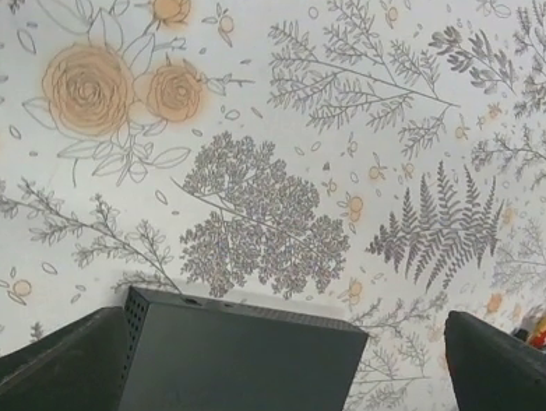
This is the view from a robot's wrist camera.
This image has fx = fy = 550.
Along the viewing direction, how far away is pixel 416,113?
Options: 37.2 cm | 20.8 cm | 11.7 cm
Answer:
37.2 cm
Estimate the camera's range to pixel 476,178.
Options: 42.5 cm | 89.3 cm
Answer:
42.5 cm
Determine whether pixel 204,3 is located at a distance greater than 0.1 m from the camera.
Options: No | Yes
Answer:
Yes
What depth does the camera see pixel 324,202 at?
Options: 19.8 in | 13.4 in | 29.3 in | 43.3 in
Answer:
13.4 in
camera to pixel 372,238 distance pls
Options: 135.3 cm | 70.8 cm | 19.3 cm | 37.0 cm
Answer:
37.0 cm
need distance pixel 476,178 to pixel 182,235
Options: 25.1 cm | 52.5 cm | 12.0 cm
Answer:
25.1 cm
